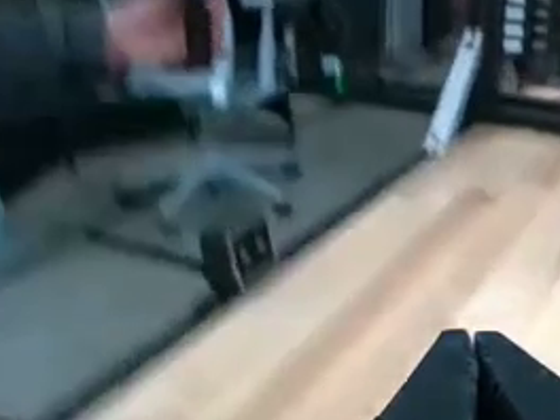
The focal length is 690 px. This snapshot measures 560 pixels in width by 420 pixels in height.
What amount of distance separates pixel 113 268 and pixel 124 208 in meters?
0.46

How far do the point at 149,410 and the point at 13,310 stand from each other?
74.24 inches

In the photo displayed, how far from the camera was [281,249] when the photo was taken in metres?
0.57

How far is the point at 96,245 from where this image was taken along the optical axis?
251.7cm

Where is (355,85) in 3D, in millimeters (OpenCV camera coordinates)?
(103, -165, 923)

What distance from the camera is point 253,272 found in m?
0.49

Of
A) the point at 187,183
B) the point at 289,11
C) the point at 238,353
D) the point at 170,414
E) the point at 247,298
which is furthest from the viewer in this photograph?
the point at 187,183

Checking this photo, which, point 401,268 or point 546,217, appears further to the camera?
point 546,217

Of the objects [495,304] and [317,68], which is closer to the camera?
[495,304]

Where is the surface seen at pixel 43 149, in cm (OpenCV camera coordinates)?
(-91.5, -23.5, 299.2)

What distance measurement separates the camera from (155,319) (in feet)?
6.63

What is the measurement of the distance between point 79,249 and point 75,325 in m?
0.50

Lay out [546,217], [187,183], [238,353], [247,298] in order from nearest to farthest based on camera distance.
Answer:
[238,353]
[247,298]
[546,217]
[187,183]

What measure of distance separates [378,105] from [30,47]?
1.478 feet

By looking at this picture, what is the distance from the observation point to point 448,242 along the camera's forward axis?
1.781ft

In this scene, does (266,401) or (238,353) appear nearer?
(266,401)

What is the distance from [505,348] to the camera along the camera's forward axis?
0.09m

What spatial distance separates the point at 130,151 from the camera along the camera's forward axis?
333.8 cm

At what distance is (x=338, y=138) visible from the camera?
289.7 centimetres

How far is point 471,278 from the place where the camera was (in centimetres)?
48.8

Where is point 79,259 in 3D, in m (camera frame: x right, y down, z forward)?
(-0.639, 0.168, 2.427)

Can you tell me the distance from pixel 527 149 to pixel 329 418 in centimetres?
45.7

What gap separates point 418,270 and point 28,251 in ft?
7.19
